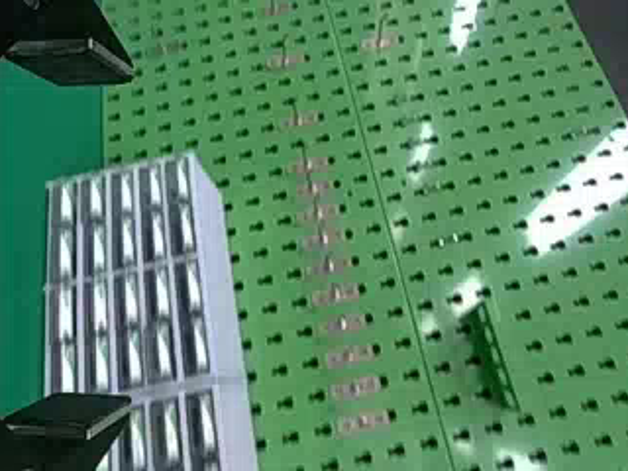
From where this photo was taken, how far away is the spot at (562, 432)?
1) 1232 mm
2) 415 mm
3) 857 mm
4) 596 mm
4) 596 mm
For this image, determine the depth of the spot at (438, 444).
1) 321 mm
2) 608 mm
2) 608 mm
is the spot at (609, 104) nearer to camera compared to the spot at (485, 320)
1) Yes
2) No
2) No
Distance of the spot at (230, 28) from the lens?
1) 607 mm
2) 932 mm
2) 932 mm
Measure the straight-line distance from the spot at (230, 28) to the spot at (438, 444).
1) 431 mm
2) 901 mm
2) 901 mm
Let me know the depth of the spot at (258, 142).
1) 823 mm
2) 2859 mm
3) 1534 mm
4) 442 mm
1) 823 mm
